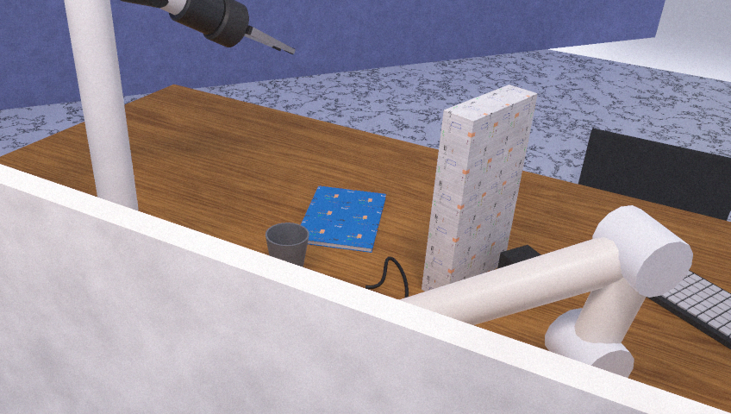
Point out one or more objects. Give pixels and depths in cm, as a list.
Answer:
- book (344, 218): 132.8 cm
- box (477, 184): 103.8 cm
- cup (288, 237): 117.6 cm

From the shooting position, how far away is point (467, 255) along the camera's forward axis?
1.111 metres

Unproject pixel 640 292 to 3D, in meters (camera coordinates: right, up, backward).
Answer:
(0.320, -0.100, -0.766)

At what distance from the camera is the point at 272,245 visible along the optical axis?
1.112 metres

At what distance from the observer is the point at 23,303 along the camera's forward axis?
524 mm

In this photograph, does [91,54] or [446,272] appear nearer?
[91,54]

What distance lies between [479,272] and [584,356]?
0.371 meters

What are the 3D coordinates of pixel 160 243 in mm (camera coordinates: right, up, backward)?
(-129, -23, -417)

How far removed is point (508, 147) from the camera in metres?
1.070

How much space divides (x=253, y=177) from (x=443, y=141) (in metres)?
0.604

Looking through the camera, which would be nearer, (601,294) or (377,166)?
(601,294)

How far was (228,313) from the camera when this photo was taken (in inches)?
16.42

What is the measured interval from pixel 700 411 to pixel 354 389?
0.608 feet

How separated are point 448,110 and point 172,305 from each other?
25.01 inches

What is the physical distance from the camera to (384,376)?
379 millimetres

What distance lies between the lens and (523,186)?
151.7 cm

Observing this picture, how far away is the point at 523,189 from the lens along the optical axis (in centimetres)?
150.6

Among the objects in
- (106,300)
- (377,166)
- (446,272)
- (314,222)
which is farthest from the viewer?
(377,166)
